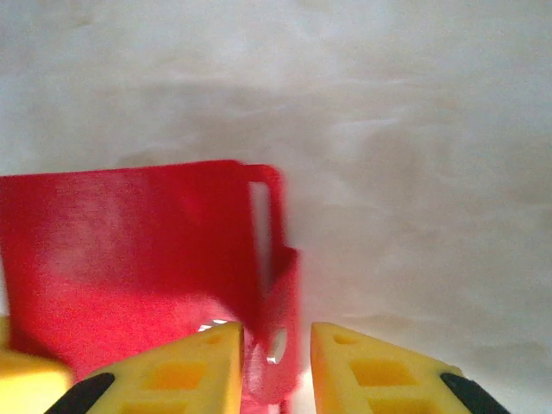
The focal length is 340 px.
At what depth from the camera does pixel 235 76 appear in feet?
0.413

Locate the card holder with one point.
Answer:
(130,250)

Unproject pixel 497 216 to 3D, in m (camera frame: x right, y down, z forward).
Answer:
(0.065, 0.002, 0.099)

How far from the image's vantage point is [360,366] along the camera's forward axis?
0.070 metres

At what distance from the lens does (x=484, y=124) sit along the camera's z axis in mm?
100

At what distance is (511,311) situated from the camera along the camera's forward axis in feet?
0.326

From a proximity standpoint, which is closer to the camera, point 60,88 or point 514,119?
point 514,119

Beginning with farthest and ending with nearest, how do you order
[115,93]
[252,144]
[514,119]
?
1. [115,93]
2. [252,144]
3. [514,119]

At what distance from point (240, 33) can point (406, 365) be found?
11.9 cm

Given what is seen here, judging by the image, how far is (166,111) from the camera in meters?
0.137

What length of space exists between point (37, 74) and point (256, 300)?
153 mm

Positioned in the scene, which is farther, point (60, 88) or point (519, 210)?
point (60, 88)

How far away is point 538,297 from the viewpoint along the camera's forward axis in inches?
3.81

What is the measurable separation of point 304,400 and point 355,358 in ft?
0.214

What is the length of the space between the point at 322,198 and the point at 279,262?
1.04 inches

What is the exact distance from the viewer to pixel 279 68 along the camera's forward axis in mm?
120

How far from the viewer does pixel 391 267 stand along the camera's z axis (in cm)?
11.0

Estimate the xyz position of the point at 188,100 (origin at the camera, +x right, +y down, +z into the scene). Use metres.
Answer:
(-0.034, -0.043, 0.133)
